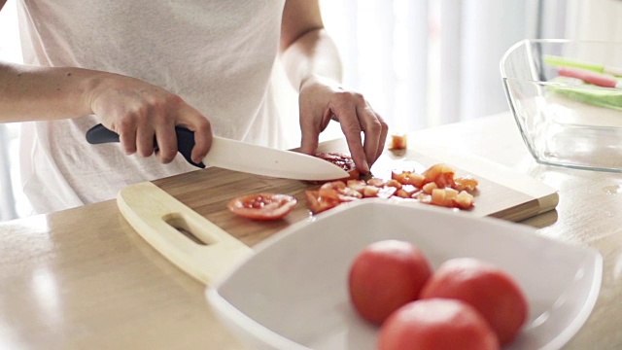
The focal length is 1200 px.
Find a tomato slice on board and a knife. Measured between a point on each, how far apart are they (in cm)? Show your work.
Tomato slice on board: pixel (262, 206), depth ≈ 113.8 cm
Knife: pixel (242, 156), depth ≈ 118.0 cm
Gap in the image plane ≈ 5.3 cm
Depth gap = 118.0 - 113.8 = 4.2 cm
Distance = √(gap in the image plane² + depth gap²) = √(5.3² + 4.2²) = 6.8 cm
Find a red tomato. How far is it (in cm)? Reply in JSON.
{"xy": [481, 294], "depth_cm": 84.5}
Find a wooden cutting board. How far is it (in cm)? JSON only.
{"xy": [241, 233], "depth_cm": 110.6}
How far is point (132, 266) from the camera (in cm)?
105.8
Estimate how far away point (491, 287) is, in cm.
84.9
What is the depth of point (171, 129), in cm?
113.5
